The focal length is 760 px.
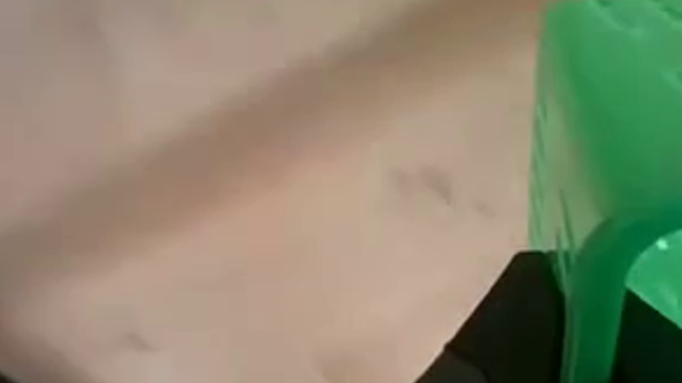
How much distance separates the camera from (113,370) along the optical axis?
0.24 m

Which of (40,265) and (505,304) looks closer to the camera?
(505,304)

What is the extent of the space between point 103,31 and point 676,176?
0.14 metres

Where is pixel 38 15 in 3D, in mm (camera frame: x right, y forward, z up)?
(-63, 173, 38)

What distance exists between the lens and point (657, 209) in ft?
0.20

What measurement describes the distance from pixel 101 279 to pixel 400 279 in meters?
0.08

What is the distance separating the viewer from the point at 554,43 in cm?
9.2

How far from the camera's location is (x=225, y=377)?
250mm

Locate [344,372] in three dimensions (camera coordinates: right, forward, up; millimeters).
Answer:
(2, 258, -60)

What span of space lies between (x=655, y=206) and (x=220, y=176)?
153 mm

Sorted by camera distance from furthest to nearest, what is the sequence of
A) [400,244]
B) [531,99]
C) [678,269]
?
[400,244] → [531,99] → [678,269]

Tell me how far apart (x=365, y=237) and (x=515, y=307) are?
0.460 ft

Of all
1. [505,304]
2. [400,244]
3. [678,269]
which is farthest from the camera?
[400,244]

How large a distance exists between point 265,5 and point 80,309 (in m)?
0.10

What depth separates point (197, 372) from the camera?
24.7 cm

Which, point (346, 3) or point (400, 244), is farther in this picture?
point (400, 244)

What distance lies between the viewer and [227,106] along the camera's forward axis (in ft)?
0.63

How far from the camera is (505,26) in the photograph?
0.19 m

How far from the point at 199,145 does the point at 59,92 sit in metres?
0.03

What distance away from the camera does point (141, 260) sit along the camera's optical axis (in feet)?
0.71

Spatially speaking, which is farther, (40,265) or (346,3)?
(40,265)

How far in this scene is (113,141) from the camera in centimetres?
19.4

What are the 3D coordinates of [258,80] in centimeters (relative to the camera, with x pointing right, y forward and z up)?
(-1.9, 18.8, 2.7)
